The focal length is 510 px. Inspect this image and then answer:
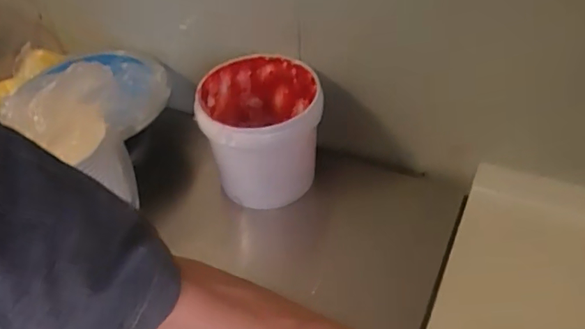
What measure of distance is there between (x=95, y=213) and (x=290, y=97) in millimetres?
656

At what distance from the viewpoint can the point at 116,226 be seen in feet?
0.952

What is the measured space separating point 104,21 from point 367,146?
55.5 cm

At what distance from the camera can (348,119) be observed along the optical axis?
0.957 metres

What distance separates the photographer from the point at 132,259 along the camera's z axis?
0.960 ft

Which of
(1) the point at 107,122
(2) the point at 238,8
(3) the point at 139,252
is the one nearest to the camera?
(3) the point at 139,252

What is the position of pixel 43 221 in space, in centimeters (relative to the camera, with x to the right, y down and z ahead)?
(-12.4, 2.8, 24.7)

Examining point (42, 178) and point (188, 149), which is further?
point (188, 149)

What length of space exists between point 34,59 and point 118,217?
0.866m

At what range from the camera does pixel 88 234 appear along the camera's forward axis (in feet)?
0.895

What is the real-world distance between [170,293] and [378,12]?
1.836 ft

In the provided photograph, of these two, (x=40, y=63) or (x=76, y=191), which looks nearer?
(x=76, y=191)

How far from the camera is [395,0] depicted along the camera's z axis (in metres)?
0.708

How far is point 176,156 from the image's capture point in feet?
3.319

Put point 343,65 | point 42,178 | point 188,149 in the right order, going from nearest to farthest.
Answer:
1. point 42,178
2. point 343,65
3. point 188,149

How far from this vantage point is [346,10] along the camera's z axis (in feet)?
2.444

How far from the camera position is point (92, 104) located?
0.719 metres

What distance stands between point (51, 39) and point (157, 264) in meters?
0.986

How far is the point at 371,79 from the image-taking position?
91.1cm

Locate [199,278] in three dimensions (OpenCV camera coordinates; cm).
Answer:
(-6.1, 7.4, 32.7)

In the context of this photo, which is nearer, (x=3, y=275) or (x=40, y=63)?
(x=3, y=275)

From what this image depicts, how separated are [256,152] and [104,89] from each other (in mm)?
234

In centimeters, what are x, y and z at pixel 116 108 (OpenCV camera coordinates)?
(-25.8, -8.2, 74.0)
